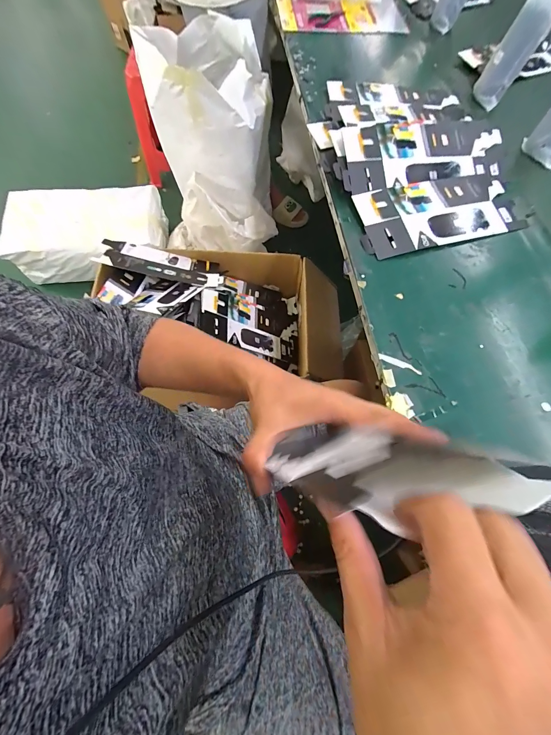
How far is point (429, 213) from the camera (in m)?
0.560
